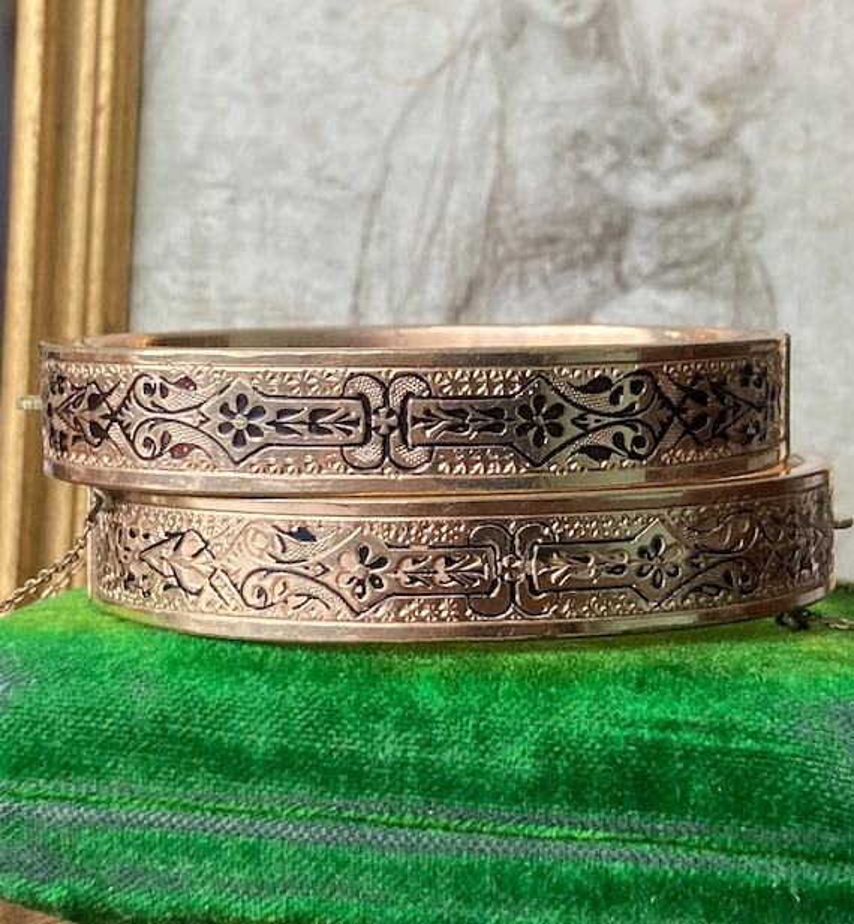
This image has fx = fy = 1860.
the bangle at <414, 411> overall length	6.2 cm.
